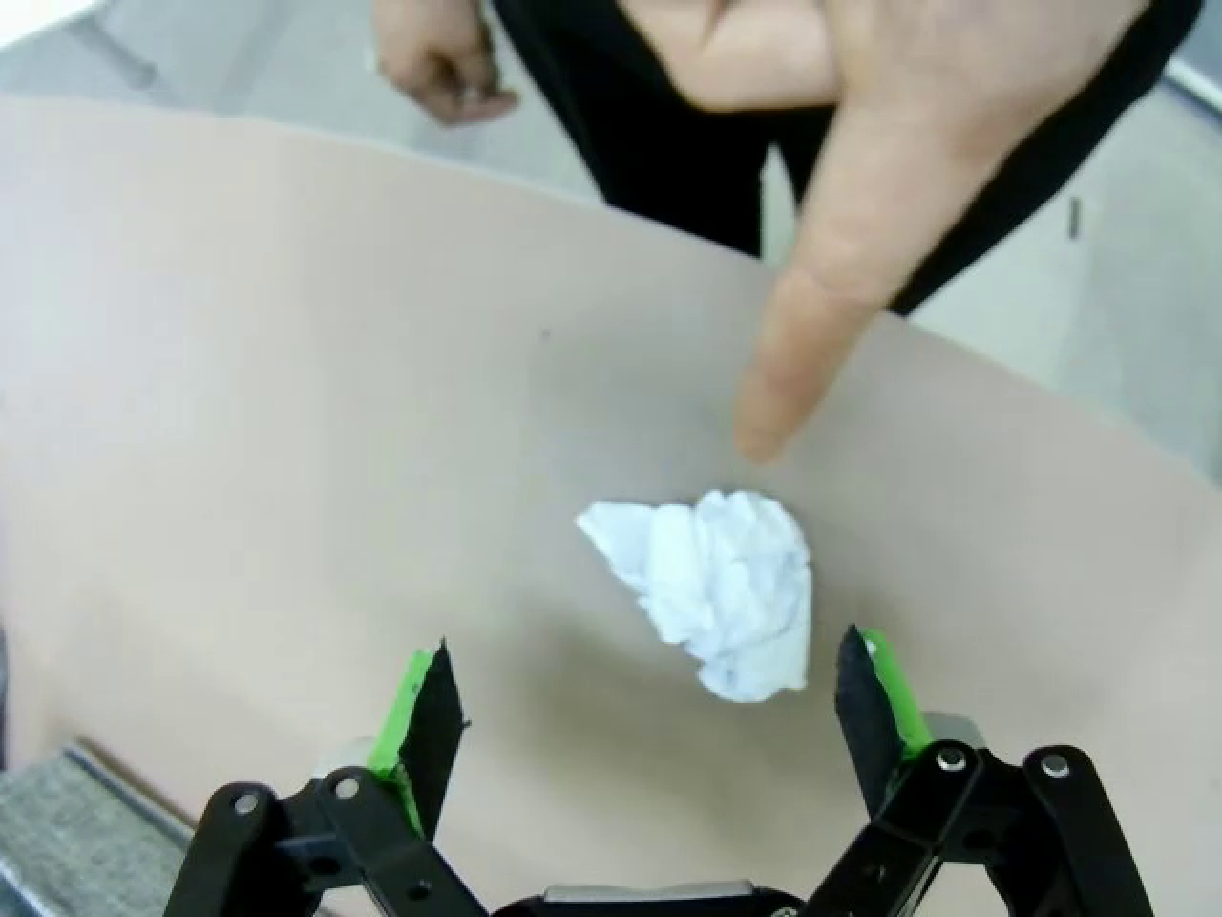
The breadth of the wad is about 1.8 in.
